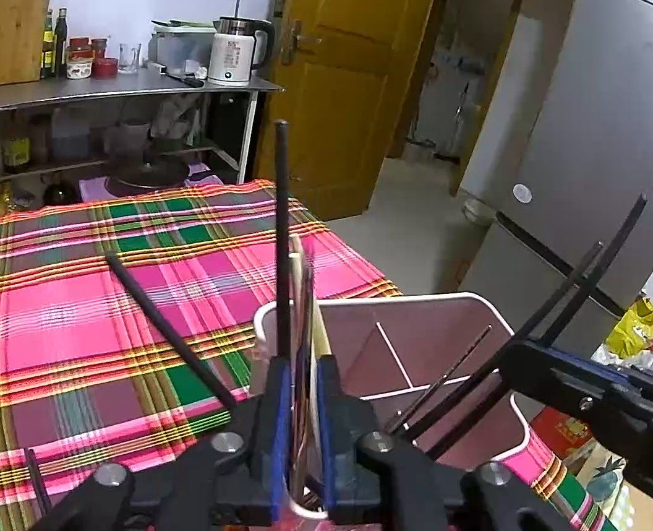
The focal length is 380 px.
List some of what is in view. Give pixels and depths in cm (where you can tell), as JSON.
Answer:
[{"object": "loose black chopstick", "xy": [170, 333]}, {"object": "fridge", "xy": [615, 166], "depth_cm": 72.7}, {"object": "pink divided utensil holder", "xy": [430, 302], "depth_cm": 21.6}, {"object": "kettle", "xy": [238, 51], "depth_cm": 106.1}]

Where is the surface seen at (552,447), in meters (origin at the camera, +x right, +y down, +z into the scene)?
(0.836, 0.651, 1.095)

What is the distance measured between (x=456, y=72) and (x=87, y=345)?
13.062 feet

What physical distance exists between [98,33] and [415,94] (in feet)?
8.950

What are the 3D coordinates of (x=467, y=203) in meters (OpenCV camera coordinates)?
(1.068, -0.463, 2.725)

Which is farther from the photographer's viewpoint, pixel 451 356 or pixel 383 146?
pixel 383 146

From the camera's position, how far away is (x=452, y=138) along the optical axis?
3.710 meters

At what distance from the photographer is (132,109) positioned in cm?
126.1

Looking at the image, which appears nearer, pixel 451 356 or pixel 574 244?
pixel 451 356

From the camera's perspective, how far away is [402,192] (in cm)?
267.5

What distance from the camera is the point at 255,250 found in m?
0.446

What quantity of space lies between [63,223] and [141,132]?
3.572 ft

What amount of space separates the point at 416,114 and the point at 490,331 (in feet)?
11.505

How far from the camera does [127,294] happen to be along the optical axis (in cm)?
33.0

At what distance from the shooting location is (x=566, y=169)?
2.753 ft

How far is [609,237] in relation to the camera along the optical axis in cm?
78.1

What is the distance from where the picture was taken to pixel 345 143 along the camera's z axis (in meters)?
1.785

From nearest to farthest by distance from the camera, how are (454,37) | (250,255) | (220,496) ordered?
(220,496) < (250,255) < (454,37)
